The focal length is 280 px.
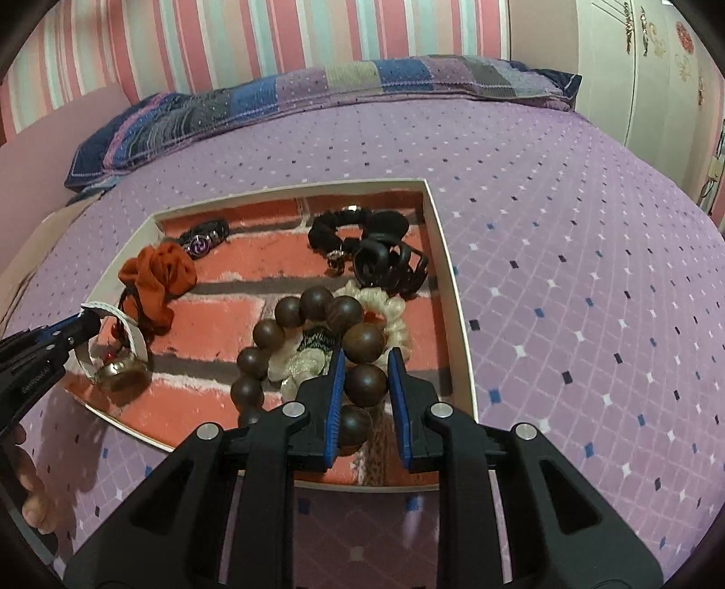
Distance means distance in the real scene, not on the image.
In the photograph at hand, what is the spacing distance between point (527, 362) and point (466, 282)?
7.5cm

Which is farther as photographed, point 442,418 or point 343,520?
point 343,520

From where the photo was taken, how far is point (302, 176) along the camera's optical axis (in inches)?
13.62

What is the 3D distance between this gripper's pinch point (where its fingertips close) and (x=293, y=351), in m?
0.041

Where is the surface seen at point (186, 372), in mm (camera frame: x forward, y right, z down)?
(162, -123, 59)

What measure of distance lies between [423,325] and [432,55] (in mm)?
1304

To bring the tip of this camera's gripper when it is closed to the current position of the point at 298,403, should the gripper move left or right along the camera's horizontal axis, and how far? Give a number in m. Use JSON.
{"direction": "left", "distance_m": 0.020}

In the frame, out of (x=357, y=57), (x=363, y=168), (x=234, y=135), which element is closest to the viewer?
(x=363, y=168)

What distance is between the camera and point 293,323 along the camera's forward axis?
0.484 feet

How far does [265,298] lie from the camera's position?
20.4 cm

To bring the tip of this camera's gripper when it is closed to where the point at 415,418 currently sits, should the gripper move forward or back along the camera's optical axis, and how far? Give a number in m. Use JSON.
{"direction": "back", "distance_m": 0.056}

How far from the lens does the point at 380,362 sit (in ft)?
0.422

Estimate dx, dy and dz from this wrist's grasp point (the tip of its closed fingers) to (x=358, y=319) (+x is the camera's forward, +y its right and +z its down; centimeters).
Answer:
(0.6, -0.3, -2.2)

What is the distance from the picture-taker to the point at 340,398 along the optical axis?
87mm

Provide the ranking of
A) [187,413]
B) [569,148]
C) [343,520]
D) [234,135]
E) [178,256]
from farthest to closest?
[234,135] → [569,148] → [178,256] → [187,413] → [343,520]

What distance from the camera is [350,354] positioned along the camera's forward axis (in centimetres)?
12.3

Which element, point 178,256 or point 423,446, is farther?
point 178,256

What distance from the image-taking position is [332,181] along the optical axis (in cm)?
32.6

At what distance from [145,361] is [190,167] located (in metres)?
0.553

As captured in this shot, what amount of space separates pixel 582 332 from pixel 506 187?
207 millimetres

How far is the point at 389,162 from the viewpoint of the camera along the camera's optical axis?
35.1 centimetres

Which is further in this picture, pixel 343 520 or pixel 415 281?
pixel 415 281

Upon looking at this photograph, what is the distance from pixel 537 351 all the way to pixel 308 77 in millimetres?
943

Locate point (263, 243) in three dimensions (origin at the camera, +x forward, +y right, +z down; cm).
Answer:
(25.3, -9.4, -4.3)

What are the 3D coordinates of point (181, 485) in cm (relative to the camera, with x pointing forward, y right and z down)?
(4.5, -4.4, 4.8)

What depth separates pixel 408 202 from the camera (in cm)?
25.8

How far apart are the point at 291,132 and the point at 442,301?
1.877 ft
